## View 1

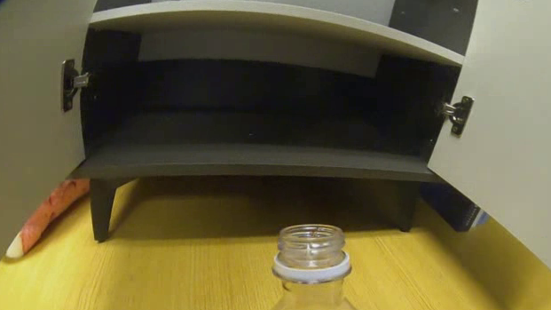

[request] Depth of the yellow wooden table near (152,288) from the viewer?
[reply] 24.7 centimetres
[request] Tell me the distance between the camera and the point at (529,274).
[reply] 27.7 centimetres
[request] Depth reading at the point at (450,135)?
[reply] 30.2 centimetres
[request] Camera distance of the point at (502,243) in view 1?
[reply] 35.5 centimetres
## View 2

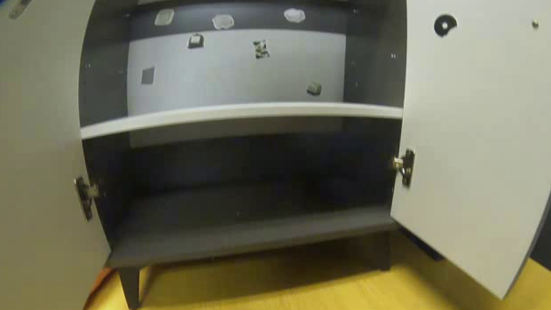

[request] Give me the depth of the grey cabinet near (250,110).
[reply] 34.0 centimetres
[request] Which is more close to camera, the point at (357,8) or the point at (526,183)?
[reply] The point at (526,183)
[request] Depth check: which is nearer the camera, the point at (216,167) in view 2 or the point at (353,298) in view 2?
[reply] The point at (353,298) in view 2
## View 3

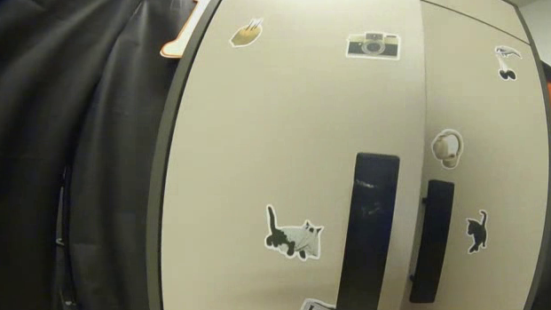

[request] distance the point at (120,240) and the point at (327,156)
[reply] 63.2 centimetres
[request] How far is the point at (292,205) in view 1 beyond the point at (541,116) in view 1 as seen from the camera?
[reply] 23.6 centimetres
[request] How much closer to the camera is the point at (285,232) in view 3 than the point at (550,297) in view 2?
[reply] 8.0 centimetres
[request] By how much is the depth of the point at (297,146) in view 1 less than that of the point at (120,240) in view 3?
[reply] 25.6 centimetres
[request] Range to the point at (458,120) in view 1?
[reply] 28.8 centimetres
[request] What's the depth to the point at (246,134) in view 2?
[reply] 57.9 centimetres
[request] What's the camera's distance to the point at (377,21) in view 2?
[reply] 47.5 centimetres
